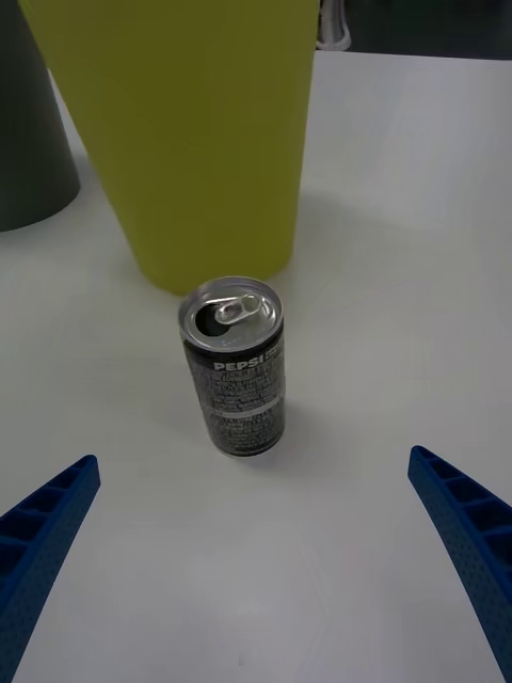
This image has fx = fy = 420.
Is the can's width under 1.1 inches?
No
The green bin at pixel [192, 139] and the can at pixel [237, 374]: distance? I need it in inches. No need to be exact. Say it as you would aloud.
Six inches
